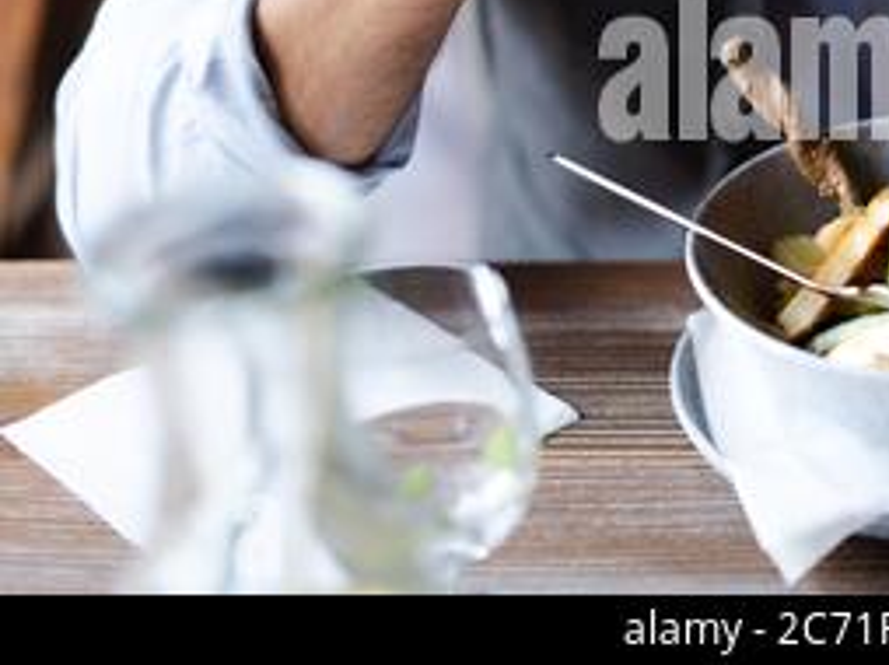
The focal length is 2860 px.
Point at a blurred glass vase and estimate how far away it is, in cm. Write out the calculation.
Pixel: (257, 397)
Endpoints: (208, 194), (306, 593)
Span in the image = √((306 − 208)² + (593 − 194)²) = 411 px
True span ≈ 11.7 cm
Distance from the camera = focal length × true span ÷ span in the image = 2860 × 11.7 ÷ 411 = 81.4 cm
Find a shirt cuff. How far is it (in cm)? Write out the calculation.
Pixel: (253, 96)
Endpoints: (194, 26), (369, 190)
Span in the image = √((369 − 194)² + (190 − 26)²) = 240 px
True span ≈ 10.0 cm
Distance from the camera = focal length × true span ÷ span in the image = 2860 × 10.0 ÷ 240 = 119.2 cm
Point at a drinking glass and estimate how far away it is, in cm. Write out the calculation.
Pixel: (449, 404)
Endpoints: (418, 271), (484, 558)
Span in the image = √((484 − 418)² + (558 − 271)²) = 294 px
True span ≈ 9.3 cm
Distance from the camera = focal length × true span ÷ span in the image = 2860 × 9.3 ÷ 294 = 90.5 cm
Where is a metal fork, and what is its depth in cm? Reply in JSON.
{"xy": [775, 267], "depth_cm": 104.9}
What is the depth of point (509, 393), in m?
0.905
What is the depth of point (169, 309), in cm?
78.3
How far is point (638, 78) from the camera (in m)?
1.439
